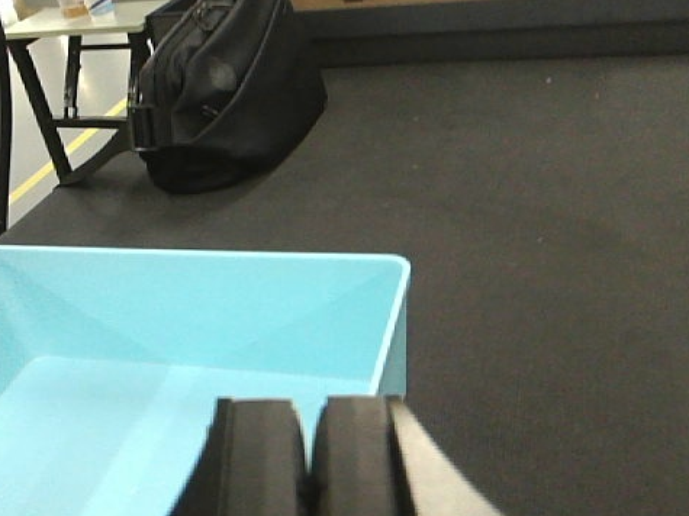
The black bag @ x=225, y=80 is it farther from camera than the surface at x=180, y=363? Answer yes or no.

yes

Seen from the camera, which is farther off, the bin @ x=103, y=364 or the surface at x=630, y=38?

the surface at x=630, y=38

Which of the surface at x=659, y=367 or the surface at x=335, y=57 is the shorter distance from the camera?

the surface at x=659, y=367

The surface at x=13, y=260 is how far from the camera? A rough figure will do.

50 centimeters

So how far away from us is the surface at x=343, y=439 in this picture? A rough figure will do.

10 centimeters

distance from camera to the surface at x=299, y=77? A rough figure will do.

85 centimeters

